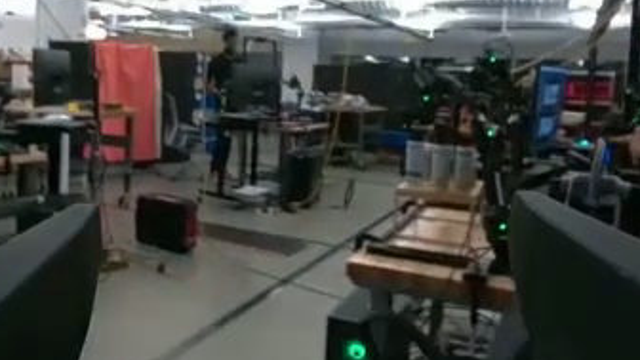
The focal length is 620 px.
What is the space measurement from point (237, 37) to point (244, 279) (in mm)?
2724

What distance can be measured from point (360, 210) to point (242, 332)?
9.315 feet

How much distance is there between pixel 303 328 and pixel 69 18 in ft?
13.31

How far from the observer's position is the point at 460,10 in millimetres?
5588

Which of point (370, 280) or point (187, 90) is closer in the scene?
point (370, 280)

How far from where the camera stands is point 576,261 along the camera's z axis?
9.1 centimetres

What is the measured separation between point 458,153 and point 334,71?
3925 mm

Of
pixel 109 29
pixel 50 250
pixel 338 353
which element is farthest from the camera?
pixel 109 29

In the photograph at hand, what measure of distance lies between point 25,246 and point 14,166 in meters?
3.98

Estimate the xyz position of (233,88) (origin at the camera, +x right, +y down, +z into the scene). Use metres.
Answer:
(-0.852, -0.892, 5.935)

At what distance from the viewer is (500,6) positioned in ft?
18.09

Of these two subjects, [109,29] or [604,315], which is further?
[109,29]

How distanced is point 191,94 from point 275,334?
140.49 inches

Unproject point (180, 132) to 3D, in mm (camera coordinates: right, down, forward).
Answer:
(-1487, -502, 6399)

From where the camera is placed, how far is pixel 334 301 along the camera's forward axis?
3836 millimetres

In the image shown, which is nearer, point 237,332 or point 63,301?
point 63,301

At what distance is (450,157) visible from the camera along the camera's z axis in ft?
7.47

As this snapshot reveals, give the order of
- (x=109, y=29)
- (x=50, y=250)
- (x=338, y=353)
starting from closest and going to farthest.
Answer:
(x=50, y=250) < (x=338, y=353) < (x=109, y=29)

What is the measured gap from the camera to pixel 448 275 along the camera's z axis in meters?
1.77

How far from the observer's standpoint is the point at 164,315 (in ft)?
11.45

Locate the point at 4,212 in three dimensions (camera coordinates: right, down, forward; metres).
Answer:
(-1.932, 0.209, 3.576)

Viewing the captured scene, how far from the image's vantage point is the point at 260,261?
4.50 meters

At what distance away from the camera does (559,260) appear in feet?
0.31
